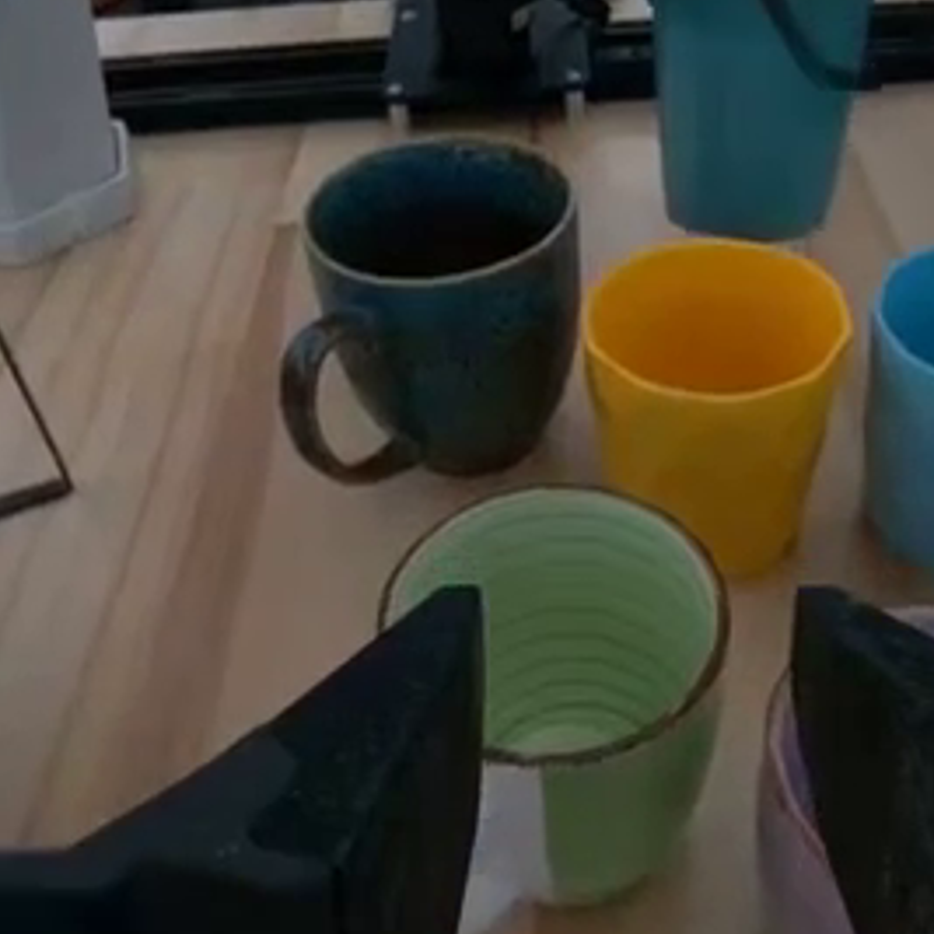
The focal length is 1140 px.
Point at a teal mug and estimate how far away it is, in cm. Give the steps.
Location: (757, 71)
Edges: (654, 58), (863, 83)
Apparent span = sqrt((863 - 654)^2 + (83 - 58)^2) = 210 px
Actual span ≈ 8.7 cm
Distance from the camera = focal length * actual span / apparent span = 1140 * 8.7 / 210 = 47.2 cm
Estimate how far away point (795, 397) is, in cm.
35.0
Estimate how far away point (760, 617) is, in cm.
40.5
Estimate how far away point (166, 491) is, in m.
0.470
